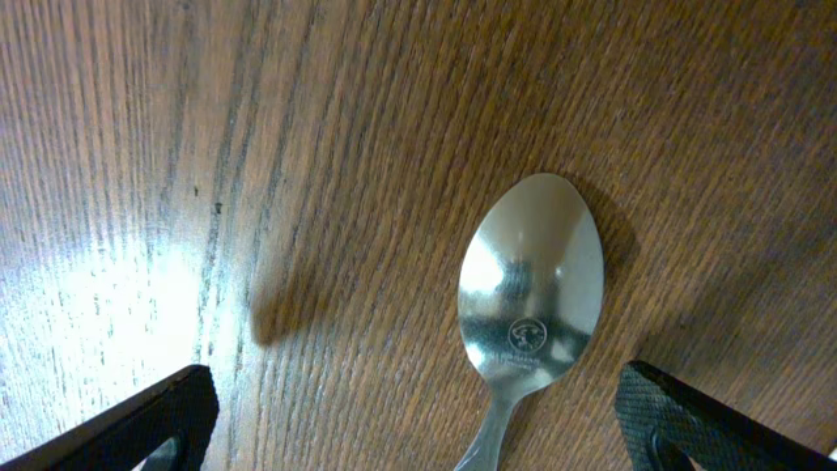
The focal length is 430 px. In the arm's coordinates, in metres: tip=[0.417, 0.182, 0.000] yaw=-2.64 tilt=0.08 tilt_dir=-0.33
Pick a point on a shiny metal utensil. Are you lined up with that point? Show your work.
Shiny metal utensil: at (532, 266)
Going straight down, the gripper lands at: (417, 359)
Offset right in the picture ≈ 0.022 m
Offset up in the picture ≈ 0.030 m
Picture right, in the arm's axes = (cos(yaw), sin(yaw)) = (cos(-2.64), sin(-2.64)) = (-0.877, -0.481)
Picture up, in the arm's axes = (-sin(yaw), cos(yaw)) = (0.481, -0.877)
Move = offset right * picture right + offset up * picture up = 0.022 * (-0.877, -0.481) + 0.030 * (0.481, -0.877) = (-0.005, -0.037) m
Goal = tip + move = (0.417, 0.182) + (-0.005, -0.037) = (0.412, 0.145) m
Length of the move = sqrt((-0.005)^2 + (-0.037)^2) = 0.037 m
Lined up (within 0.02 m)? 0.037 >= 0.02, so no
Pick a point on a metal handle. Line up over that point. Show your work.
Metal handle: at (492, 420)
Going straight down, the gripper lands at: (417, 359)
Offset right in the picture ≈ 0.016 m
Offset up in the picture ≈ -0.003 m
Picture right, in the arm's axes = (cos(yaw), sin(yaw)) = (cos(-2.64), sin(-2.64)) = (-0.877, -0.481)
Picture up, in the arm's axes = (-sin(yaw), cos(yaw)) = (0.481, -0.877)
Move = offset right * picture right + offset up * picture up = 0.016 * (-0.877, -0.481) + (-0.003) * (0.481, -0.877) = (-0.015, -0.005) m
Goal = tip + move = (0.417, 0.182) + (-0.015, -0.005) = (0.402, 0.177) m
Length of the move = sqrt((-0.015)^2 + (-0.005)^2) = 0.016 m
Lined up before moving (within 0.02 m)? 0.016 < 0.02, so yes
